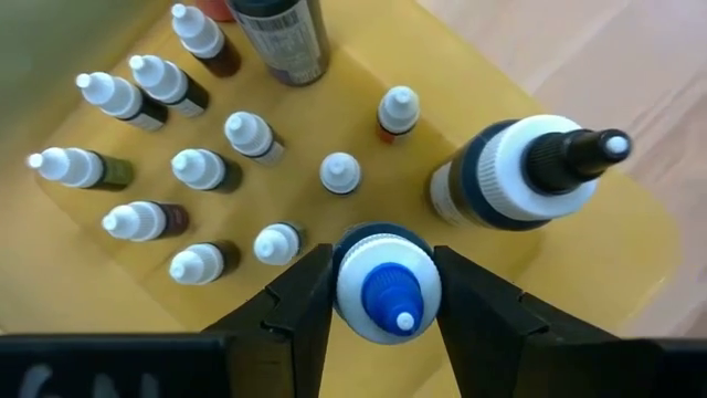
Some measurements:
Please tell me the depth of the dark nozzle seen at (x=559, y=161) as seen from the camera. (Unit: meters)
0.08 meters
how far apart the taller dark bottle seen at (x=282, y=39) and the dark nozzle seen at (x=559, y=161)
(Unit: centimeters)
11 centimeters
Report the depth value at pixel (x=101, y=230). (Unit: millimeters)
194 millimeters
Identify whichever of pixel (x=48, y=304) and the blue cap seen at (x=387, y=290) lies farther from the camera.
pixel (x=48, y=304)
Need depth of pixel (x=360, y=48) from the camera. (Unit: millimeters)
191 millimeters
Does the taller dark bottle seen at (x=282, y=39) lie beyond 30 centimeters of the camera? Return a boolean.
false
